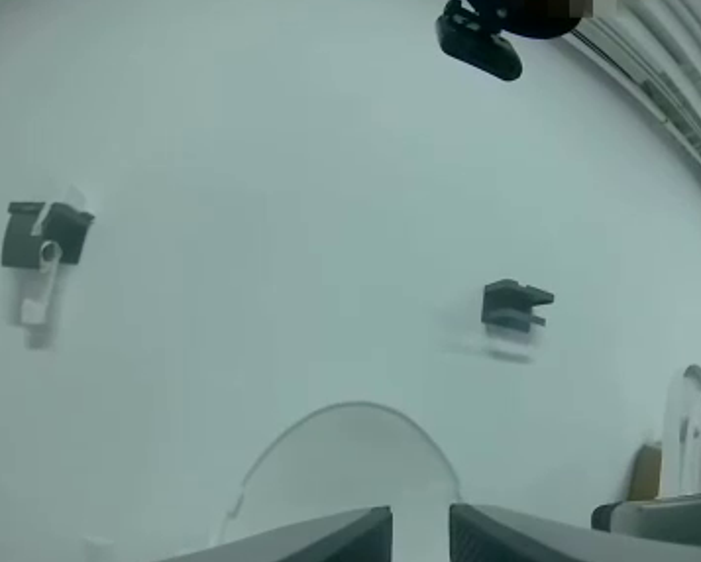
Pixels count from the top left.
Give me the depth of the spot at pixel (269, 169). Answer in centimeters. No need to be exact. About 69 cm from the camera.
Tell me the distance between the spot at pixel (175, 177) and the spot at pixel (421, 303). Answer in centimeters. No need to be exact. My estimate is 63 cm.
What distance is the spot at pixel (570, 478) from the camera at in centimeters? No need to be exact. It's roughly 62 cm from the lens.
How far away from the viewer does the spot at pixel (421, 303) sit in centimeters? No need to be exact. Roughly 67 cm.
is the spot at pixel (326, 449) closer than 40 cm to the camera Yep
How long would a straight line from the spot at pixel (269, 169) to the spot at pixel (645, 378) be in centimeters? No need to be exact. roughly 146 cm
